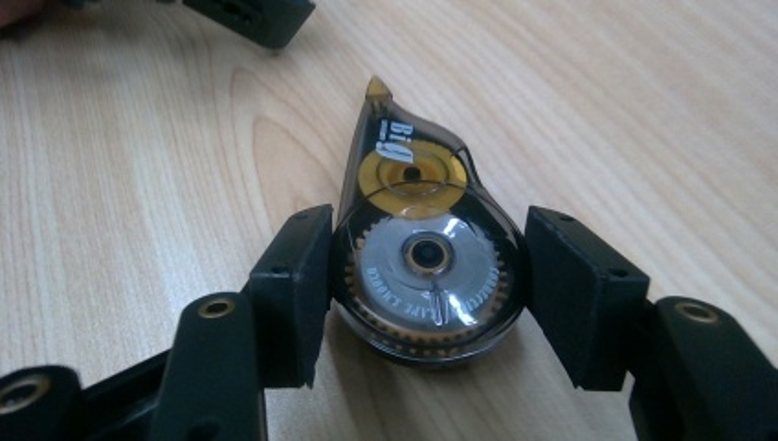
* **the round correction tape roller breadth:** 4.3 cm
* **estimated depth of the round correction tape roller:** 8.5 cm
